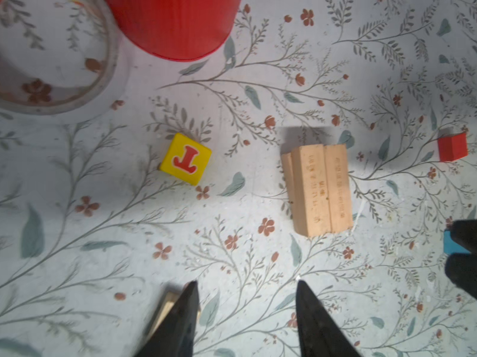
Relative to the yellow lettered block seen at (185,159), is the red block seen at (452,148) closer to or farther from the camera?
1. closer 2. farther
2
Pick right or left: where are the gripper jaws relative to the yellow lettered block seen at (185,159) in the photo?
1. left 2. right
2
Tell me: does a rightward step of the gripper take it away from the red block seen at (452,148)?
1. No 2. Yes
1
